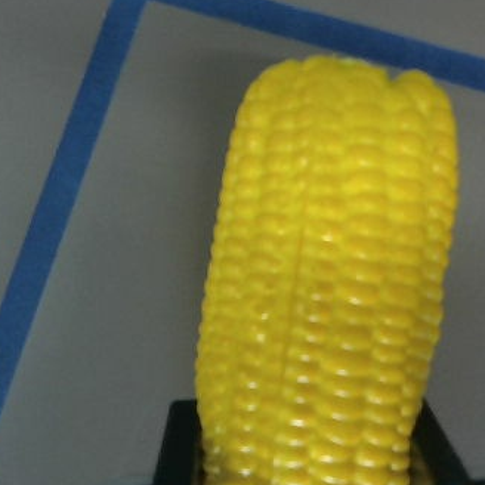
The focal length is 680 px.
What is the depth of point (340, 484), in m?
0.128
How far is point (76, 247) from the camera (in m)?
0.188
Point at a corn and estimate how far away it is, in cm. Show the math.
Pixel: (321, 309)
Opposite edges: (206, 293), (437, 323)
Apparent size = √((437 − 206)² + (323 − 293)²) = 233 px
Real size ≈ 4.8 cm
Depth = focal length × real size / apparent size = 680 × 4.8 / 233 = 14.0 cm
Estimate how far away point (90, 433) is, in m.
0.180
